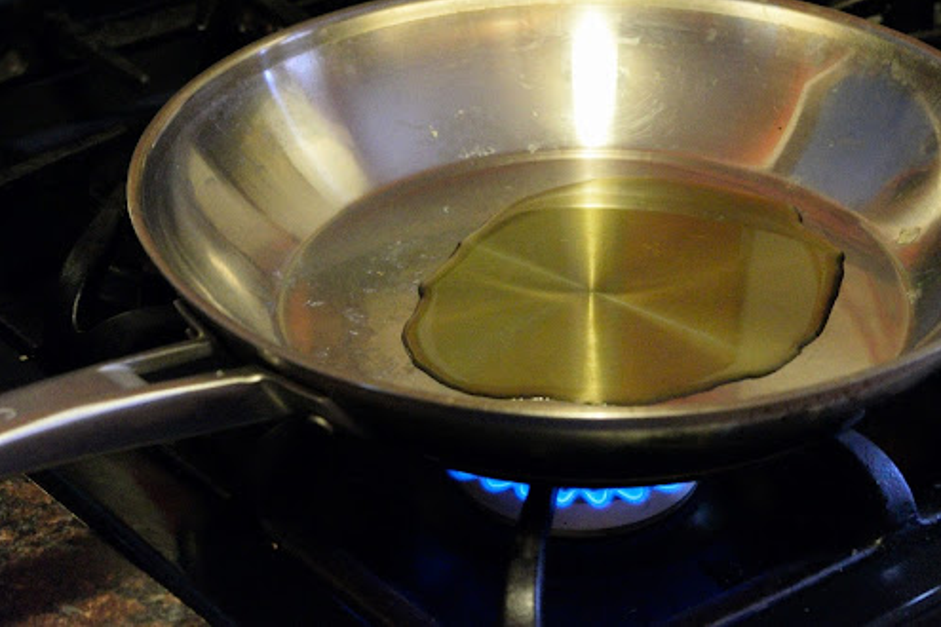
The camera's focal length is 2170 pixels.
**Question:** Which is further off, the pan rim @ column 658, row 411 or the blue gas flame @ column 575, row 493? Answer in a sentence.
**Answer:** Given the pan rim @ column 658, row 411 and the blue gas flame @ column 575, row 493, the farther one from the lens is the blue gas flame.

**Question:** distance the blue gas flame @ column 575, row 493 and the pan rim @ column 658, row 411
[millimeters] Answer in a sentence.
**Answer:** A straight line from the blue gas flame @ column 575, row 493 to the pan rim @ column 658, row 411 would be 106 mm long.

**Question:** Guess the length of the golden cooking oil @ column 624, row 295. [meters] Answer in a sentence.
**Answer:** From one end to the other, the golden cooking oil @ column 624, row 295 is roughly 0.154 m.

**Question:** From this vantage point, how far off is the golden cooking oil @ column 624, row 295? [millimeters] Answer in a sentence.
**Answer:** The z-distance from the camera to the golden cooking oil @ column 624, row 295 is 756 mm.

